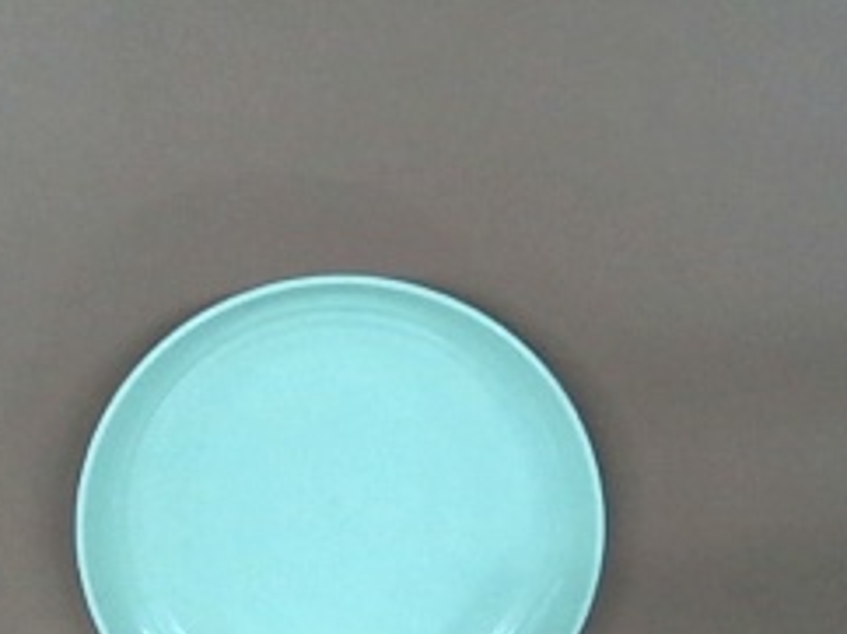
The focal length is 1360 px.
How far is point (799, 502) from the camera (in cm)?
53.0
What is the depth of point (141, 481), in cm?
51.9
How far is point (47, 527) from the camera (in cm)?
53.2
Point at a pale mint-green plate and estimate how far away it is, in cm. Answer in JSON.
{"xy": [344, 495], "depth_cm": 52.6}
